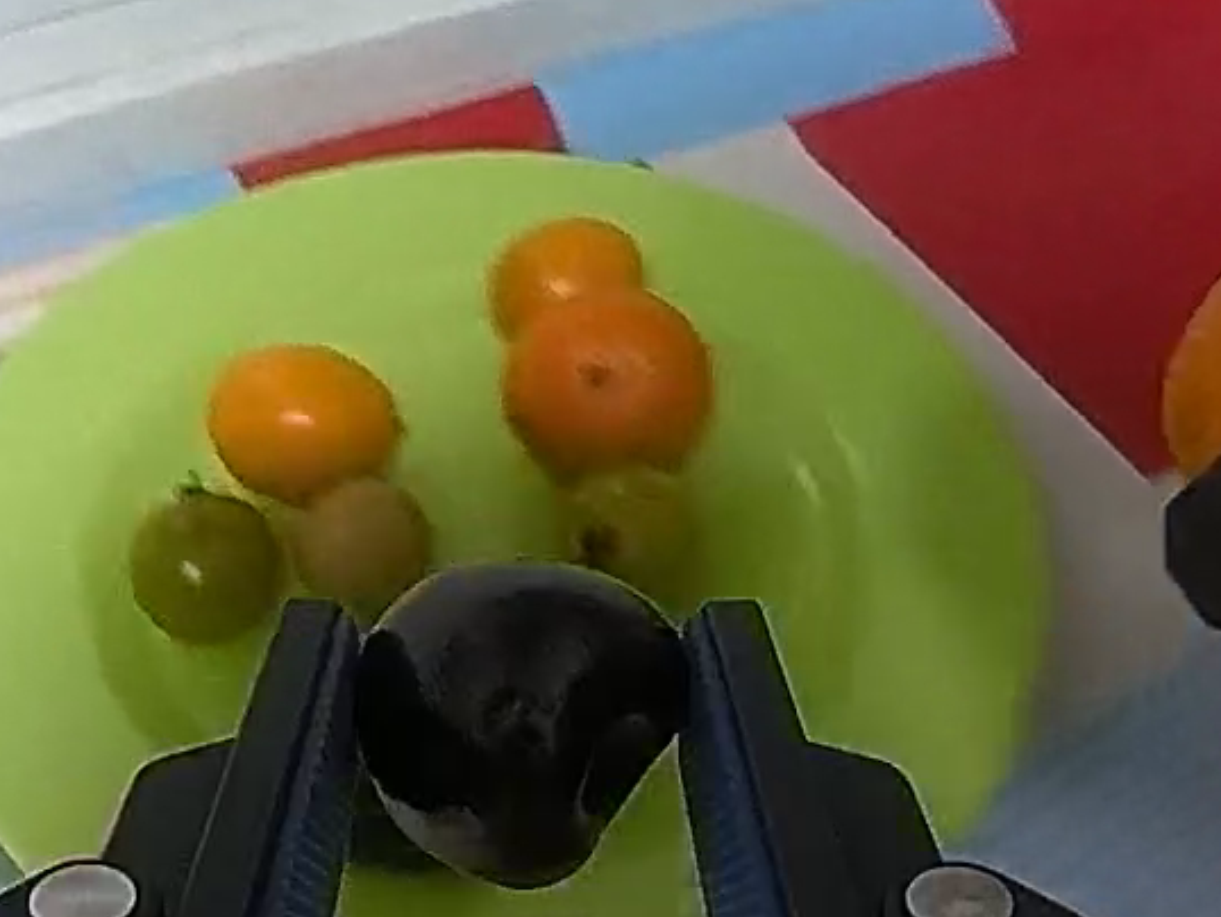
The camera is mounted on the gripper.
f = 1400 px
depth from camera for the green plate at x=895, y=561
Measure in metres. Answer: 0.258 m
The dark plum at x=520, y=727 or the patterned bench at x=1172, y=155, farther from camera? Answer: The patterned bench
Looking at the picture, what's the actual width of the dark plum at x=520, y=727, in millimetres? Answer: 25 mm
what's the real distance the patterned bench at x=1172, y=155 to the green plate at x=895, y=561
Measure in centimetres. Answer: 19.4 cm
